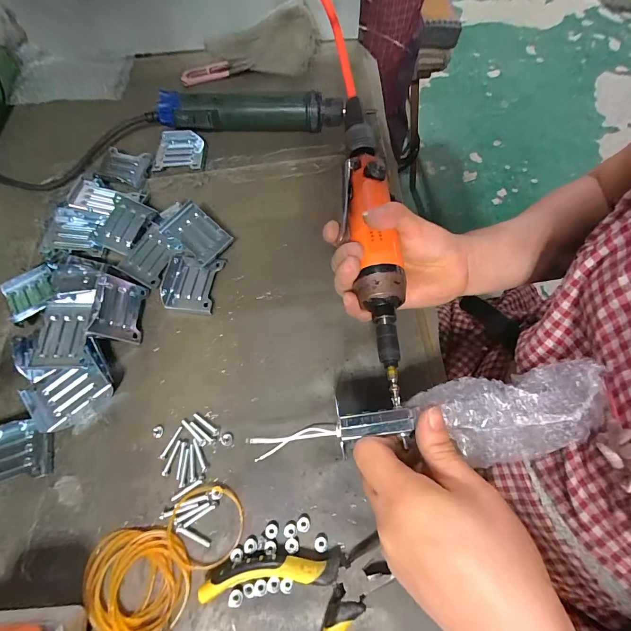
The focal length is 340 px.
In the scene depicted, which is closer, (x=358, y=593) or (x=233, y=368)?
(x=358, y=593)

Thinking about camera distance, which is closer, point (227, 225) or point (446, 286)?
point (446, 286)

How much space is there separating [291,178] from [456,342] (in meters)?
0.28

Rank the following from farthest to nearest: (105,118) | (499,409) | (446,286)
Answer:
(105,118), (446,286), (499,409)

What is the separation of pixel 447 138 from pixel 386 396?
1489 mm

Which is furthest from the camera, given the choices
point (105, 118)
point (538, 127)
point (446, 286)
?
point (538, 127)

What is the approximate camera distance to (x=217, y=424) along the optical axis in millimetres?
278

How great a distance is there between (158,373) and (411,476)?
0.753 ft

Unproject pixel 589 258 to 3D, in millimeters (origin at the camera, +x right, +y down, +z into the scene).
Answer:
(183, -38, 225)

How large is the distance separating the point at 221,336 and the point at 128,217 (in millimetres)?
170

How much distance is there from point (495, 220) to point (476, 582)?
1.37 metres

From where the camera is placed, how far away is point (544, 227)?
0.31 metres

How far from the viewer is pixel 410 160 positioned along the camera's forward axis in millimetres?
1244

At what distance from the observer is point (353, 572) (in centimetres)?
22.5

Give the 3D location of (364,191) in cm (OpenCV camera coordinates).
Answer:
(4.1, -10.4, 28.0)

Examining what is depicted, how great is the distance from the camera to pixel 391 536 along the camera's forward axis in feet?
0.57

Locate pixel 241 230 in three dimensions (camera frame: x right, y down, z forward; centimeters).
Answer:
(-8.0, -9.2, 36.1)

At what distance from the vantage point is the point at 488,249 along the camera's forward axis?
290mm

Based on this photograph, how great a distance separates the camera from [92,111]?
1.448ft

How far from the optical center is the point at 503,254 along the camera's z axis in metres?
0.30

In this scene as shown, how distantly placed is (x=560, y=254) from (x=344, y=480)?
0.28m

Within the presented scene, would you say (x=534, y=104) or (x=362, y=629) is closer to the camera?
(x=362, y=629)

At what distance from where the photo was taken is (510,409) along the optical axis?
0.21m
